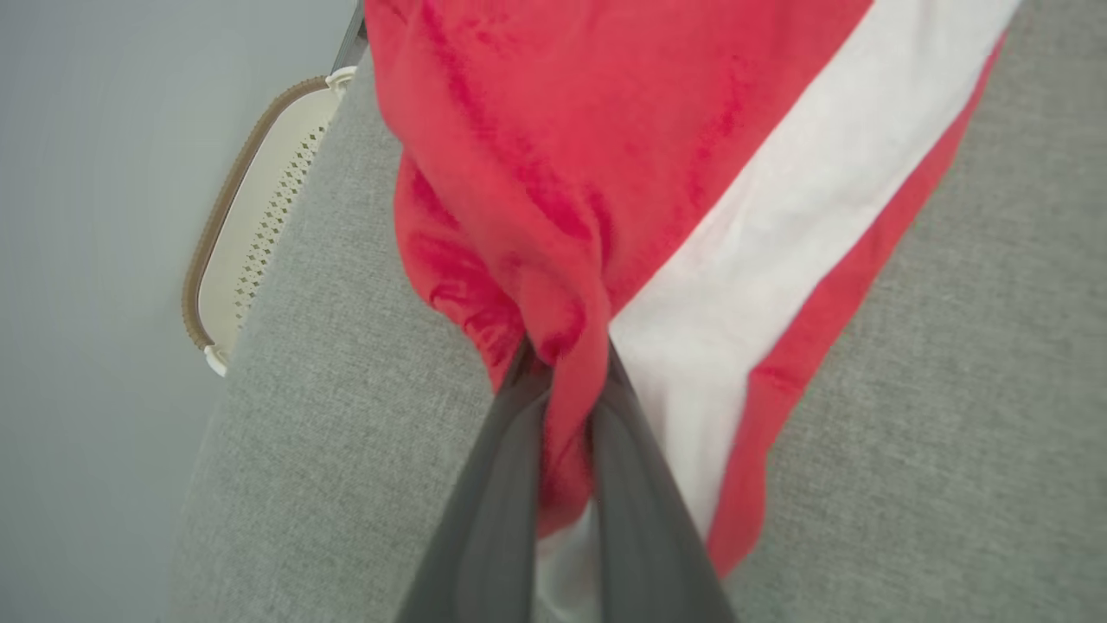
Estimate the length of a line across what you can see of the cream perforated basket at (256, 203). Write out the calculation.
Actual span ≈ 29.6 cm
Endpoints: (195, 345), (310, 78)
Span in the image = √((310 − 195)² + (345 − 78)²) = 291 px
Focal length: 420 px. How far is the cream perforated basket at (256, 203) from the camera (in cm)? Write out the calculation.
Depth = focal length × actual span / span in the image = 420 × 29.6 / 291 = 42.7 cm
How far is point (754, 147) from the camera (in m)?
0.121
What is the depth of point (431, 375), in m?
0.129
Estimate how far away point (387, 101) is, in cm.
13.0
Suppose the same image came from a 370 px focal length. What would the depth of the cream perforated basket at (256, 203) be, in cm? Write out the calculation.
Depth = focal length × actual span / span in the image = 370 × 29.6 / 291 = 37.6 cm
